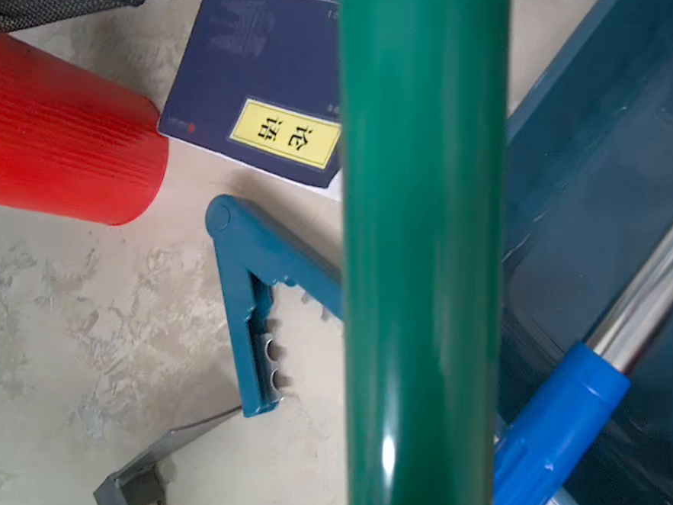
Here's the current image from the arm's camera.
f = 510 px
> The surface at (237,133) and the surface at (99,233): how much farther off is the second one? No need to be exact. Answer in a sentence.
Depth-wise, the surface at (99,233) exceeds the surface at (237,133) by 4 inches.
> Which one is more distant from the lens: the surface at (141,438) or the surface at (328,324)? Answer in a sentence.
Between the surface at (141,438) and the surface at (328,324), the object deeper in the scene is the surface at (141,438).
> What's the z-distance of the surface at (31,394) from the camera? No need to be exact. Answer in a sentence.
From the viewpoint of this photo, the surface at (31,394) is 20 inches away.
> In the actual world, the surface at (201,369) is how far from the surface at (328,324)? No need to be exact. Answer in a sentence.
The straight-line distance between the surface at (201,369) and the surface at (328,324) is 4 inches.
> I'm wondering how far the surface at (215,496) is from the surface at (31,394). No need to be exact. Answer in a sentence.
The straight-line distance between the surface at (31,394) and the surface at (215,496) is 9 inches.
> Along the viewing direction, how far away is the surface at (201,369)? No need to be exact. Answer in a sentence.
In camera coordinates, the surface at (201,369) has a depth of 16 inches.
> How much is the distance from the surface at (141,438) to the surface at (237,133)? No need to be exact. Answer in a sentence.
The segment joining the surface at (141,438) and the surface at (237,133) has a length of 9 inches.
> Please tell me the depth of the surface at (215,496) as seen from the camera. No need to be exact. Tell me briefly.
The depth of the surface at (215,496) is 15 inches.
